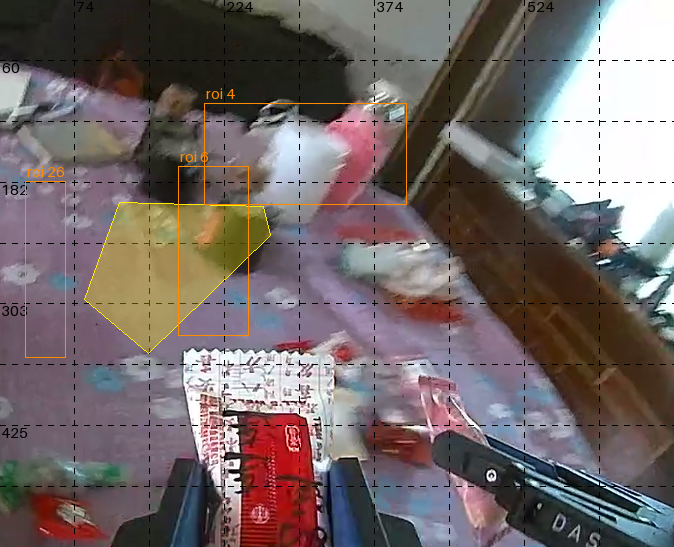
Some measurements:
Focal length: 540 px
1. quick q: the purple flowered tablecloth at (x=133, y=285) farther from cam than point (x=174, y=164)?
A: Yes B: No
B: No
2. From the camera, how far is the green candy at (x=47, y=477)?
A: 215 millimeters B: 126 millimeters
A: 215 millimeters
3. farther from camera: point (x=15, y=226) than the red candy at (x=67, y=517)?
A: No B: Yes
B: Yes
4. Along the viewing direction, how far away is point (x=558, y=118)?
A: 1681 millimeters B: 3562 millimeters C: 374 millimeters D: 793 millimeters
A: 1681 millimeters
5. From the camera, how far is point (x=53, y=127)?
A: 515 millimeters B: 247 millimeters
A: 515 millimeters
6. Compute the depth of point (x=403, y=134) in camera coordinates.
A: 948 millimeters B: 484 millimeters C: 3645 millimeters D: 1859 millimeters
D: 1859 millimeters
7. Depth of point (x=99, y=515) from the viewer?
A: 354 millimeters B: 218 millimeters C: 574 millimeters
B: 218 millimeters
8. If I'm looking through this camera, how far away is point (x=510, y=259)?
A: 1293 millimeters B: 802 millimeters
A: 1293 millimeters
